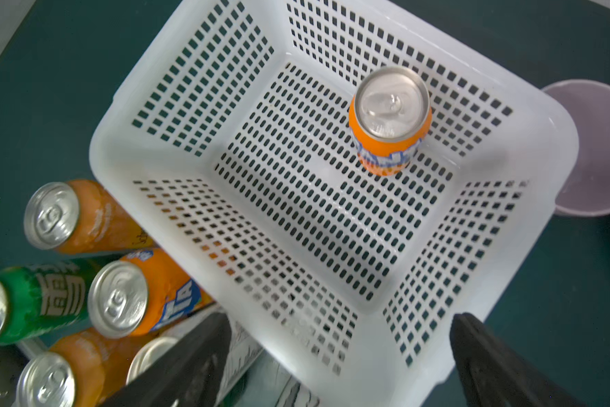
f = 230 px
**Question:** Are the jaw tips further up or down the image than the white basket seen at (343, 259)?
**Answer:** Down.

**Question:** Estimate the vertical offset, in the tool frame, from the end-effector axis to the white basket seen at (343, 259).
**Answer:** 101 mm down.

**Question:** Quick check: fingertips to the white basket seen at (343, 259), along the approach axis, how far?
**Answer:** ~156 mm.

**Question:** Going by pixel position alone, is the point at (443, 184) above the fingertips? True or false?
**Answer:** True.

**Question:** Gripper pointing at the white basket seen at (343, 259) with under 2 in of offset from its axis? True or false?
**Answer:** False.

